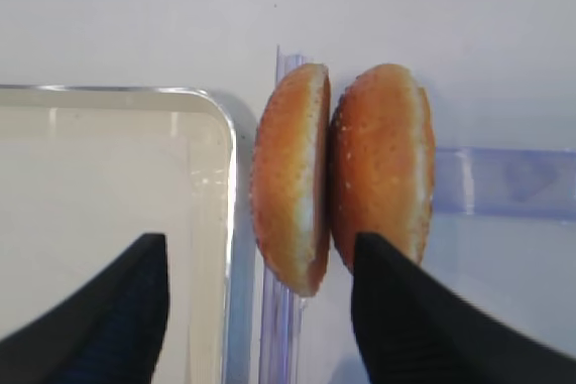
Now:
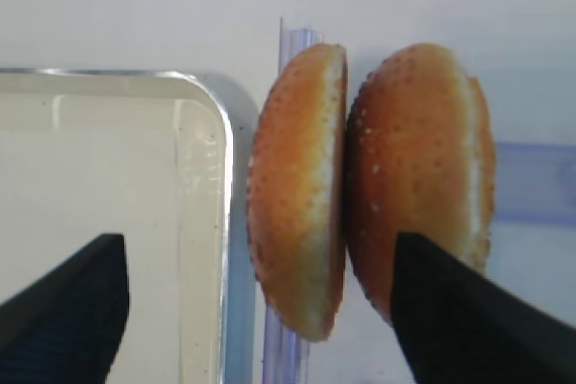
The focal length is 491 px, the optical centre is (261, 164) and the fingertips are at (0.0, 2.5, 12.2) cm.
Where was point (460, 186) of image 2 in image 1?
[409, 165]
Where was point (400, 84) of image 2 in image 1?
[367, 92]
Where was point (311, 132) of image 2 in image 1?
[299, 125]
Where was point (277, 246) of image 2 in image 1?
[273, 208]
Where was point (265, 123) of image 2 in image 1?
[265, 121]
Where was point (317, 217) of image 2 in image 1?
[304, 185]
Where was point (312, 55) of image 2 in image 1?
[301, 71]
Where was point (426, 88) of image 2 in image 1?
[385, 94]
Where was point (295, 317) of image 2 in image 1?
[286, 267]
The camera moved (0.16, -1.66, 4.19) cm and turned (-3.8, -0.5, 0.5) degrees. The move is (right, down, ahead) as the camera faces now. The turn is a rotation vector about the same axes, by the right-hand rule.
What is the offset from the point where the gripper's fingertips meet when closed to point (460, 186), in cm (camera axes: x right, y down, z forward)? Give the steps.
Same point in image 1: (409, 165)
Lens distortion: small
Without the rotation = (409, 165) rotated by (3.8, 0.5, -0.5) degrees = (414, 131)
Parallax in y = 131 − 186 = -55 px
Pixels from centre = 131 − 164 = -33 px
Depth = (focal length × move down − pixels from centre × move ahead) ÷ parallax = (491 × (-1.66) − (-33) × 4.19) ÷ (-55) = (-815.06 − (-138.27)) ÷ (-55) = -676.79 ÷ (-55) = 12.3 cm
Right of the camera = (x − centre x) × depth ÷ focal length = (460 − 261) × 12.3 ÷ 491 = 5.0 cm
Down from the camera = (y − centre y) × depth ÷ focal length = (186 − 164) × 12.3 ÷ 491 = 0.6 cm
Offset = (right, down, depth) − fingertips = (5.0, 0.6, 12.3) − (0.0, 2.5, 12.2) = (5.0, -1.9, 0.1) cm
Between the fingers? no
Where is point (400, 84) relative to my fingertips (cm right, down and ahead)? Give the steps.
Same point in image 1: (367, 92)
Lens distortion: small
Without the rotation = (367, 92) rotated by (3.8, 0.5, -0.5) degrees = (372, 57)
Parallax in x = 372 − 400 = -28 px
Pixels from centre = 372 − 261 = 111 px
Depth = (focal length × move right − pixels from centre × move ahead) ÷ parallax = (491 × 0.16 − 111 × 4.19) ÷ (-28) = (78.56 − 465.09) ÷ (-28) = -386.53 ÷ (-28) = 13.8 cm
Right of the camera = (x − centre x) × depth ÷ focal length = (400 − 261) × 13.8 ÷ 491 = 3.9 cm
Down from the camera = (y − centre y) × depth ÷ focal length = (84 − 164) × 13.8 ÷ 491 = -2.2 cm
Offset = (right, down, depth) − fingertips = (3.9, -2.2, 13.8) − (0.0, 2.5, 12.2) = (3.9, -4.7, 1.6) cm
Between the fingers? no
